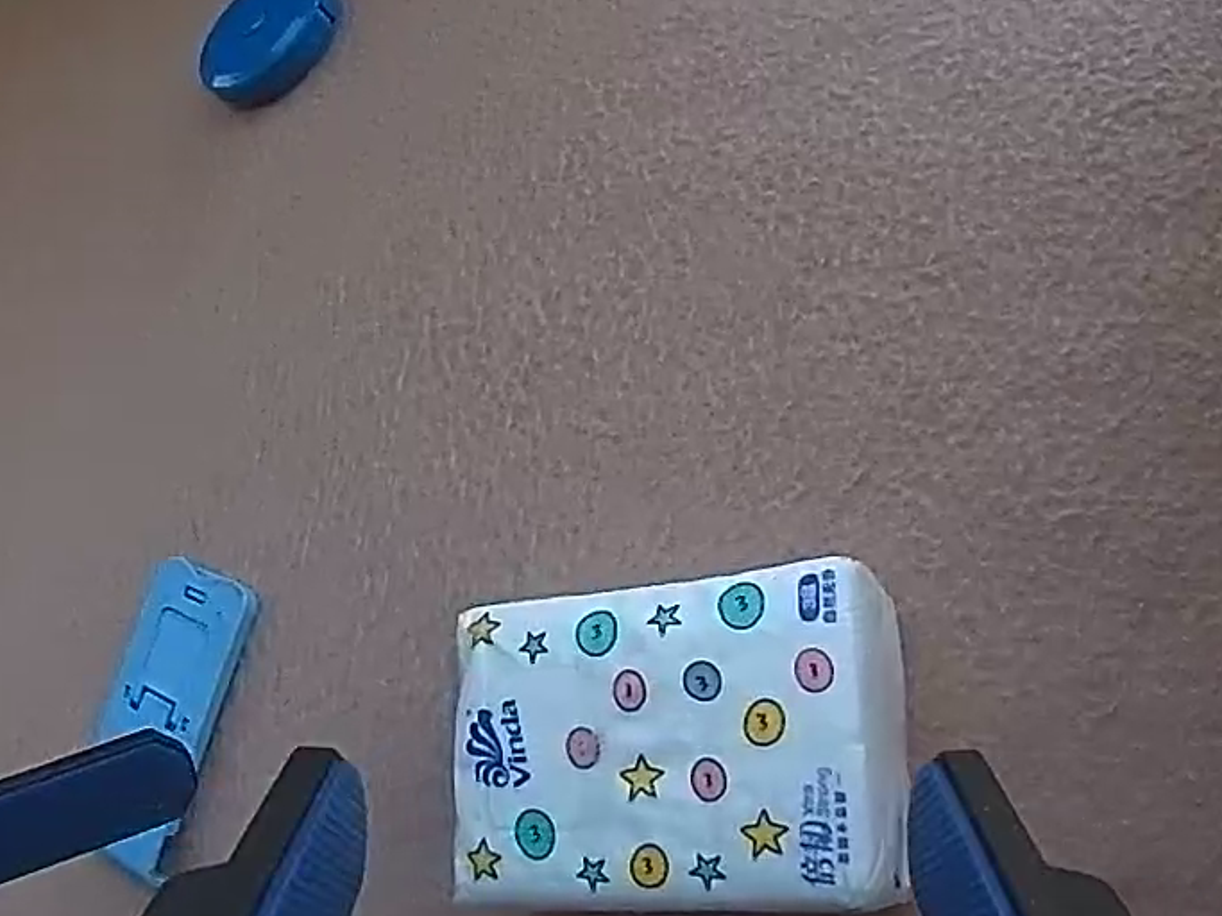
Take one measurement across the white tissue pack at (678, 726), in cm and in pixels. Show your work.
Real span ~ 5.1 cm
Edge pixels: (678, 584), (678, 907)
Span in pixels = 907 - 584 = 323 px
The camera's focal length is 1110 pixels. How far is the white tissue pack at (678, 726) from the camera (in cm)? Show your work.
Depth = focal length * real span / span in pixels = 1110 * 5.1 / 323 = 17.5 cm
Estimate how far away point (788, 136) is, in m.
0.226
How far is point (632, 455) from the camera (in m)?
0.219
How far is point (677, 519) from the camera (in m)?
0.211
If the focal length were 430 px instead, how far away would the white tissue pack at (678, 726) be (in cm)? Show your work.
Depth = focal length * real span / span in pixels = 430 * 5.1 / 323 = 6.8 cm
